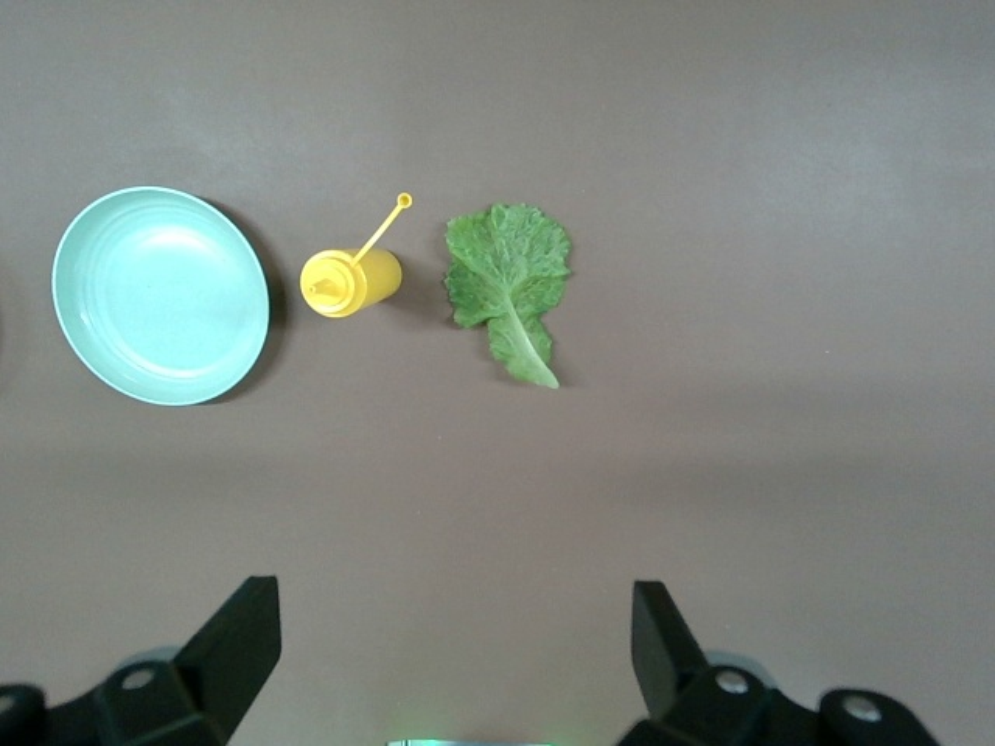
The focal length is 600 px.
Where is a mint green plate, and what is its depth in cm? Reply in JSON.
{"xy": [160, 296], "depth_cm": 56.6}
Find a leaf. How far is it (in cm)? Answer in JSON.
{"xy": [506, 278], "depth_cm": 53.9}
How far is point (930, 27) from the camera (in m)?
0.505
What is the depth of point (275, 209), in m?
0.551
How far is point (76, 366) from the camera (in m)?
0.587
